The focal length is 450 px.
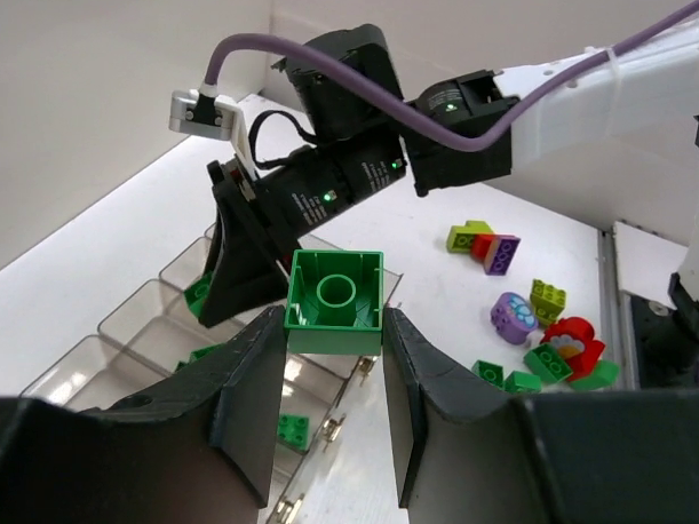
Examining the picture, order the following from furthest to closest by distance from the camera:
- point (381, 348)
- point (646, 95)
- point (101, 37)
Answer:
point (101, 37) > point (646, 95) > point (381, 348)

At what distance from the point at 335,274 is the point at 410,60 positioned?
0.729m

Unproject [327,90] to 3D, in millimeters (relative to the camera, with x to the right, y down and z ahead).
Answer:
(-14, -109, 285)

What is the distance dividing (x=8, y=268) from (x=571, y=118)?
0.578m

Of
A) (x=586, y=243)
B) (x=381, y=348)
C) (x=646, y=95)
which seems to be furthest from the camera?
(x=586, y=243)

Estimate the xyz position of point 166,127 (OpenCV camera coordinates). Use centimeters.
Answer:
(-27.3, -20.0, 66.8)

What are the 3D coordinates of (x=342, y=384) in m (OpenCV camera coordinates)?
(-0.007, 0.133, 0.481)

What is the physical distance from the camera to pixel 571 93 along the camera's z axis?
0.301m

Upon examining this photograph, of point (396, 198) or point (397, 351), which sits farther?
point (396, 198)

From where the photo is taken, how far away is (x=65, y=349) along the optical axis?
0.447 m

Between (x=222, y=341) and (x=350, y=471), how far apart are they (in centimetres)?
19.2

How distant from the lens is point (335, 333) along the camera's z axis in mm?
143

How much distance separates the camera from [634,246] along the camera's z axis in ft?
2.540

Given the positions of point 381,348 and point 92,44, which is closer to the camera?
point 381,348

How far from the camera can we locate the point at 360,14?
0.772 metres

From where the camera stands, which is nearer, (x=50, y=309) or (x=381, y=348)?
(x=381, y=348)

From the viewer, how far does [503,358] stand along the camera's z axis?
0.553 metres

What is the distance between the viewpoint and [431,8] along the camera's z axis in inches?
28.63

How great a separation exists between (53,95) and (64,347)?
0.260 m

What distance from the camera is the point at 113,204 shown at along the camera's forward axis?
0.599m

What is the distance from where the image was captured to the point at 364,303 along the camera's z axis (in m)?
0.161

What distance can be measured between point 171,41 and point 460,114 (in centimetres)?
47.6

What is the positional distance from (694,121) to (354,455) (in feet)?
2.338
